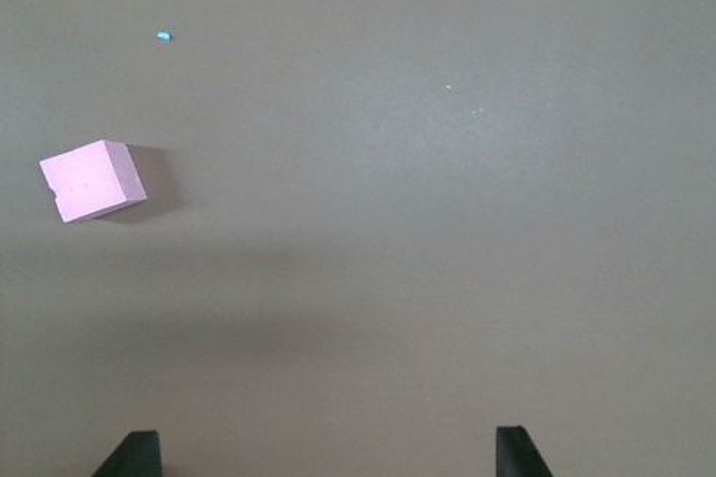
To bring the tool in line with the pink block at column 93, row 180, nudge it left.
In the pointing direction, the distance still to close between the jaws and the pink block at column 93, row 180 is 364 mm.
